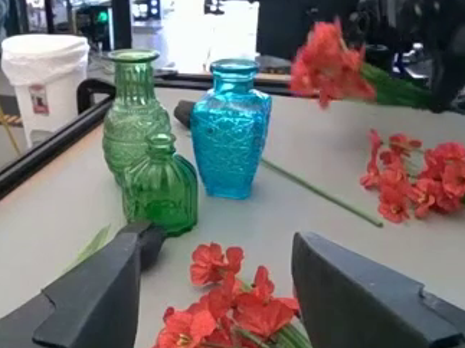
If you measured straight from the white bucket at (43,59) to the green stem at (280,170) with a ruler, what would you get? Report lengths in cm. 177.1 cm
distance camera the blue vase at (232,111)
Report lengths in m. 0.420 m
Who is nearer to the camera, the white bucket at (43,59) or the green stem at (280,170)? the green stem
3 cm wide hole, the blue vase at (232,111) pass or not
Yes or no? no
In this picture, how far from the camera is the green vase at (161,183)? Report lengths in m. 0.394 m
